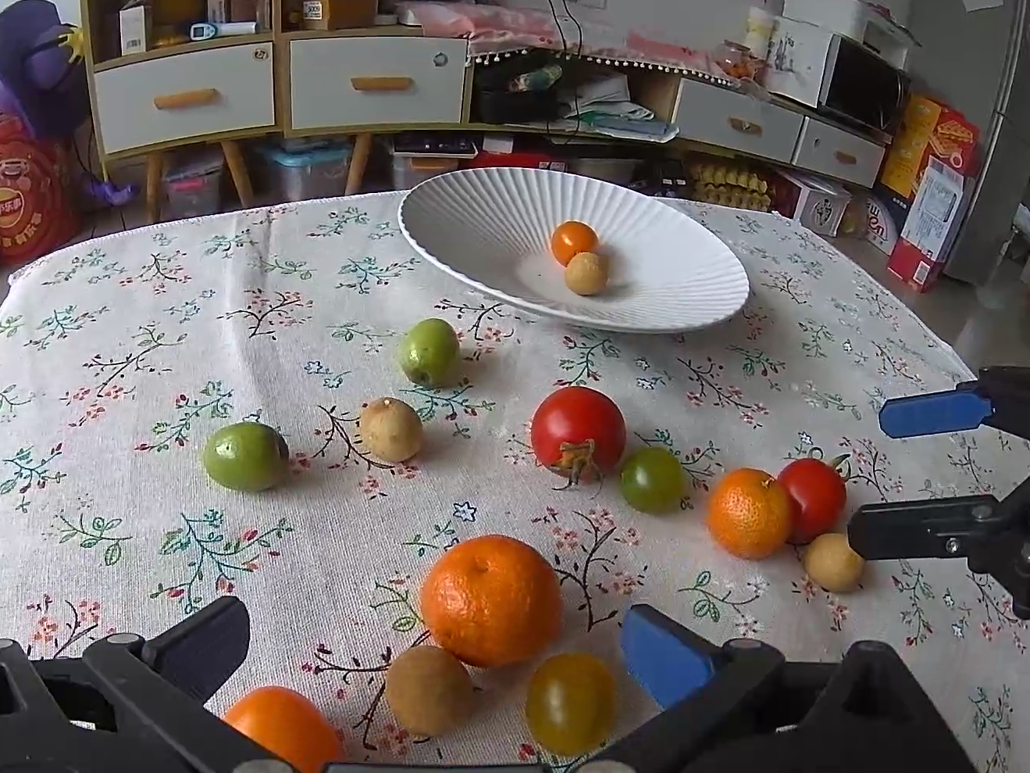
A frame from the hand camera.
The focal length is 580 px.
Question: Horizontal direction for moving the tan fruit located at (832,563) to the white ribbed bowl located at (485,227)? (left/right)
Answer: left

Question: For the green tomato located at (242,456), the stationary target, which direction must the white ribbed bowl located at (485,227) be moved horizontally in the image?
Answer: left

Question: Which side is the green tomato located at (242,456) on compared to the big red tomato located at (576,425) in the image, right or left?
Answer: left

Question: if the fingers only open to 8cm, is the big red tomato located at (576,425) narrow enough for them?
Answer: yes

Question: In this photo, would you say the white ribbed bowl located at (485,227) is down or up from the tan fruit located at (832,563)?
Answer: up

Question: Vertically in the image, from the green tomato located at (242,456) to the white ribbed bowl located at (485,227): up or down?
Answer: up

